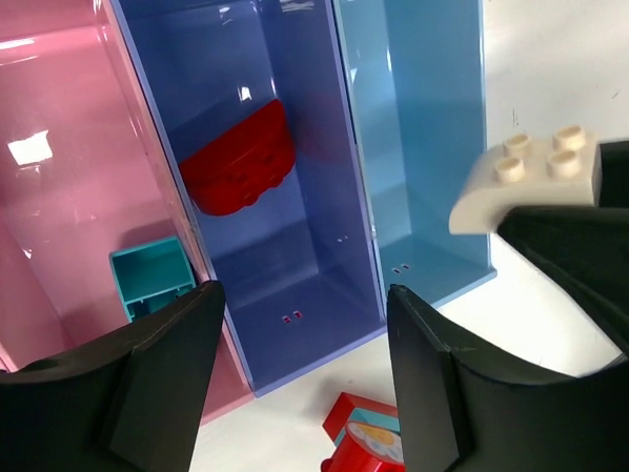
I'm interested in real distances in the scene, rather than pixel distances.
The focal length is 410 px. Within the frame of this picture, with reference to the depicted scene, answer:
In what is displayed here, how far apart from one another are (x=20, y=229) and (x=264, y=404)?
18.0cm

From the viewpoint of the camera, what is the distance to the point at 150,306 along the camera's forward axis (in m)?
0.18

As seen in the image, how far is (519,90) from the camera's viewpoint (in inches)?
11.85

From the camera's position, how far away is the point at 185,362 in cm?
10.7

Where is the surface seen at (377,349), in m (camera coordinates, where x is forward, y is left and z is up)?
(0.311, -0.047, -0.086)

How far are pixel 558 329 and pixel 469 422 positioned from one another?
423 mm

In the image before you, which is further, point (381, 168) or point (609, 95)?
point (609, 95)

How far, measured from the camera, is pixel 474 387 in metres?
0.06

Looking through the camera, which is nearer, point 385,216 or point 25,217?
point 25,217

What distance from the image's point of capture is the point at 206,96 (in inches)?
8.14

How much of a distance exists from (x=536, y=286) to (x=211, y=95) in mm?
329

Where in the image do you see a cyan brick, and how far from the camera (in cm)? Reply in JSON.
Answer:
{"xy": [154, 279], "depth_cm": 18.3}

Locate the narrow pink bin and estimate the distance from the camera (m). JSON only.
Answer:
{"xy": [75, 210], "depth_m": 0.196}

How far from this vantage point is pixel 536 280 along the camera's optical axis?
37.4 cm

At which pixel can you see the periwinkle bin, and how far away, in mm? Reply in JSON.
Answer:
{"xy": [296, 294], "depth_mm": 249}

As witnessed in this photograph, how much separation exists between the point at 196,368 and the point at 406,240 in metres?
0.20

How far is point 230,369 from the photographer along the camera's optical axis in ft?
0.63

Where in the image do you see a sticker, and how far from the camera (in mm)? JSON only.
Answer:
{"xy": [378, 435], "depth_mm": 264}

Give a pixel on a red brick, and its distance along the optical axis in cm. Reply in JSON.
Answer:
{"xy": [235, 163], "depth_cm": 19.3}

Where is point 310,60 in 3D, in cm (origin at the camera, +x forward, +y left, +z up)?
(17.8, 0.2, 7.5)

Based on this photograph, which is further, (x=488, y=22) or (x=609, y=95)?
(x=609, y=95)

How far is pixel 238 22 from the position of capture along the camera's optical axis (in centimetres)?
20.3
